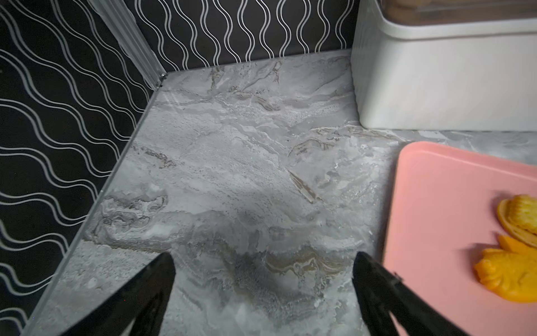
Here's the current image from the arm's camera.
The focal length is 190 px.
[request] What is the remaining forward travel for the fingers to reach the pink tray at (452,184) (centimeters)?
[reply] about 11.1 cm
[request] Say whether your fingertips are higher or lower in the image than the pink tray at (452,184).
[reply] lower
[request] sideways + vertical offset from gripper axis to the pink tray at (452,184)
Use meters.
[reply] 0.209 m right / 0.030 m down
